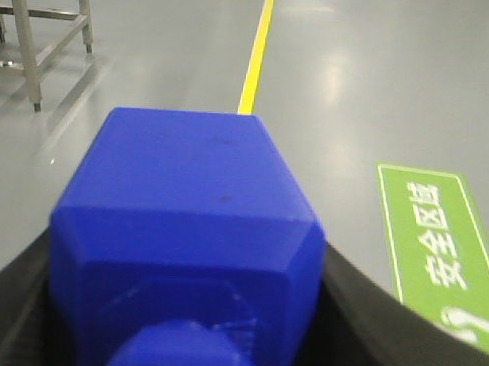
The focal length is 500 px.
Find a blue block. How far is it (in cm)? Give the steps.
Position in the image: (184, 220)
Edge pixels: (52, 246), (323, 247)
Size in the image = sqrt((323 - 52)^2 + (247 - 246)^2) = 271 px
Real size ≈ 4.6 cm
Depth = focal length * real size / size in the image = 500 * 4.6 / 271 = 8.5 cm
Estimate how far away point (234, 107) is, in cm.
207.6
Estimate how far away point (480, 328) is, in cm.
124.2
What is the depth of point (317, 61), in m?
2.454
